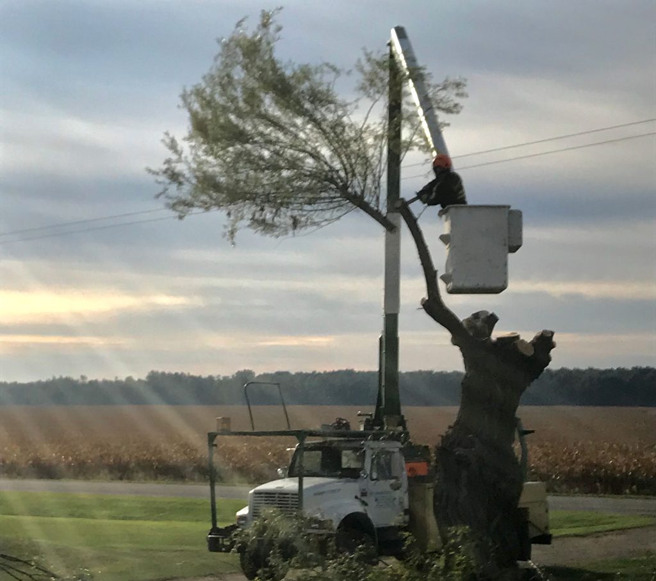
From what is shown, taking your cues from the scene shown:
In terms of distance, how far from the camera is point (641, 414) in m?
64.1

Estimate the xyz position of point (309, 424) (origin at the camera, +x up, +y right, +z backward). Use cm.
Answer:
(-547, -77, -4247)

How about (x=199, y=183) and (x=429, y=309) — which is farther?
(x=199, y=183)

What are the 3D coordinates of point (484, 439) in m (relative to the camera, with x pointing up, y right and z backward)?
(-1.87, 1.97, -13.06)

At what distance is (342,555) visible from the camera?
11.1m

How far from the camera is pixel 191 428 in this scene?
68.9 m

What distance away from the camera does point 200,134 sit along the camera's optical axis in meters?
15.2

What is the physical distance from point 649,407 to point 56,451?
1652 inches

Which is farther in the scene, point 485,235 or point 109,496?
point 109,496

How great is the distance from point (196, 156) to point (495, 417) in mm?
5854

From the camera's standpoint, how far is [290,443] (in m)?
45.7

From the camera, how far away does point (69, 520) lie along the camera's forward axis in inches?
981

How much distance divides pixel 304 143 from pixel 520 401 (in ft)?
15.1

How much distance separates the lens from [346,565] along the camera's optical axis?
9.86m

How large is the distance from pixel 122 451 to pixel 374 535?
35.1 m

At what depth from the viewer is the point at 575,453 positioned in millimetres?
37188

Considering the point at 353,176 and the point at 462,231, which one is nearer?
the point at 462,231

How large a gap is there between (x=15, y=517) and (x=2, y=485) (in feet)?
50.1

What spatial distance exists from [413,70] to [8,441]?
52854 mm

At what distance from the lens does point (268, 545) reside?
11.7 metres

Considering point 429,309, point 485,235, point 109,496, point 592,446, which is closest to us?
point 485,235

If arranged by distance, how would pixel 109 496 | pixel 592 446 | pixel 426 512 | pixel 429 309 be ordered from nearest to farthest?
1. pixel 429 309
2. pixel 426 512
3. pixel 109 496
4. pixel 592 446

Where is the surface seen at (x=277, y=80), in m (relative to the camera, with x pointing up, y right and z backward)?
(2.94, -0.71, -14.53)
